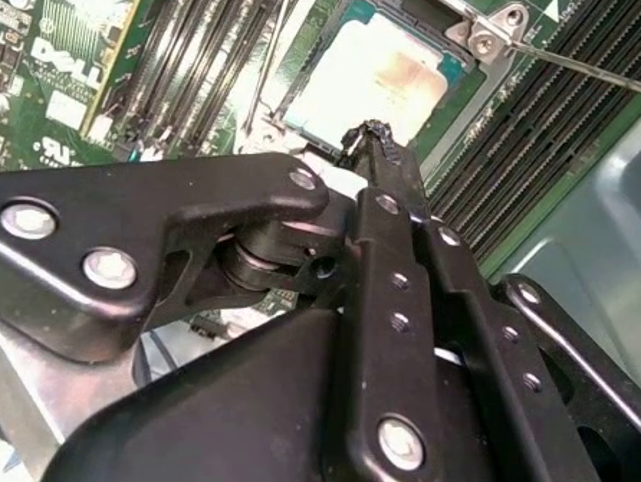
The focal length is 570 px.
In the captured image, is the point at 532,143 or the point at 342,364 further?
the point at 532,143

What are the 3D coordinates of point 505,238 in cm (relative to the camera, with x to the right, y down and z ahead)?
(7.7, -0.1, 23.5)

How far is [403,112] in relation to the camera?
202 millimetres

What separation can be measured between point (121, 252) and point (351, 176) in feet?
0.272

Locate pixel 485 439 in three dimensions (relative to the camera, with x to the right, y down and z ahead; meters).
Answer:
(0.024, 0.028, 0.083)

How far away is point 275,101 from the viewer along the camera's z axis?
20.8 centimetres

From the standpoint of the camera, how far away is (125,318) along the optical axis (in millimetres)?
70

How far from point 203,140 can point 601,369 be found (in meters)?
0.161

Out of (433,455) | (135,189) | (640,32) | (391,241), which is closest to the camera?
(433,455)

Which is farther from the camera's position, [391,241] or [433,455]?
[391,241]

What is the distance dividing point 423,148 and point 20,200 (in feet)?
0.542

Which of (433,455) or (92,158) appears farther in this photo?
(92,158)

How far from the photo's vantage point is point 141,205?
0.282 ft

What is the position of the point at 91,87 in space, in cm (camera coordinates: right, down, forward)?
(-8.6, -5.8, 21.2)

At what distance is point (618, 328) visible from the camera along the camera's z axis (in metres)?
0.176

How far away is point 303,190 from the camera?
0.372ft

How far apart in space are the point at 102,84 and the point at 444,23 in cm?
11.5

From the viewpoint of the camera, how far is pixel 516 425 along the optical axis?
0.257ft

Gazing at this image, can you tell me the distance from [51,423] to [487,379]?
0.061 meters

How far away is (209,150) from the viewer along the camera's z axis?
0.223 m

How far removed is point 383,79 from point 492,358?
0.130 m

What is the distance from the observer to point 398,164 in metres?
0.157

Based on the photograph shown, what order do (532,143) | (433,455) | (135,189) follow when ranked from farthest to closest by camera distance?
(532,143) → (135,189) → (433,455)
